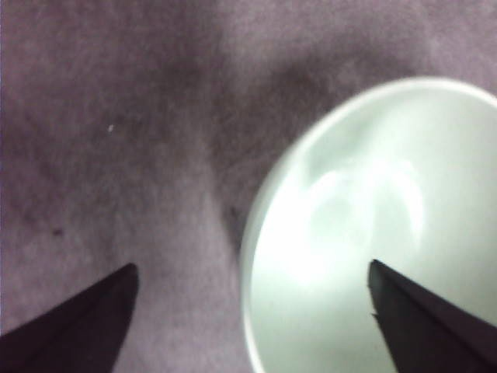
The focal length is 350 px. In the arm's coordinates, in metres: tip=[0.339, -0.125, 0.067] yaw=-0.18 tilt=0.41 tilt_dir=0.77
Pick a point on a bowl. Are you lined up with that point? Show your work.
Bowl: at (373, 234)
Where the gripper would land: (233, 247)
Gap right in the image ≈ 0.074 m
Gap up in the image ≈ 0.003 m
Image right, in the arm's axes = (cos(yaw), sin(yaw)) = (cos(-0.18), sin(-0.18)) = (0.984, -0.179)
Image up, in the arm's axes = (-sin(yaw), cos(yaw)) = (0.179, 0.984)
Move = gap right × image right + gap up × image up = 0.074 × (0.984, -0.179) + 0.003 × (0.179, 0.984) = (0.073, -0.010) m
New position = tip + move = (0.339, -0.125) + (0.073, -0.010) = (0.412, -0.135) m
Distance to move = √(0.073² + (-0.010)²) = 0.074 m
Lined up (within 0.02 m)? 0.074 ≥ 0.02, so no
